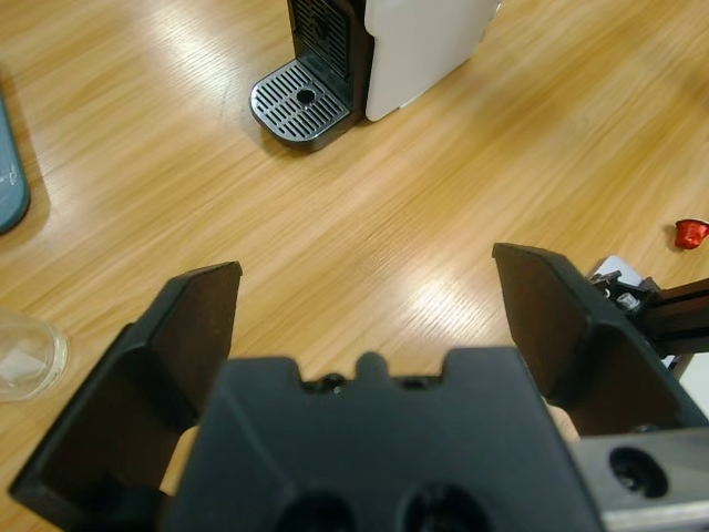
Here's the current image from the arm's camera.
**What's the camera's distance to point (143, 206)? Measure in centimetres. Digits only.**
31

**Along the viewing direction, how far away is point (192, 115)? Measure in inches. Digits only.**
13

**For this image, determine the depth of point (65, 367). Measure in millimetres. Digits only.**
264

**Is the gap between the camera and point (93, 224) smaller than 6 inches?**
No

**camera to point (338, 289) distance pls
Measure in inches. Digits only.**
12

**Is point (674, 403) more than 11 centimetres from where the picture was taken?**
No

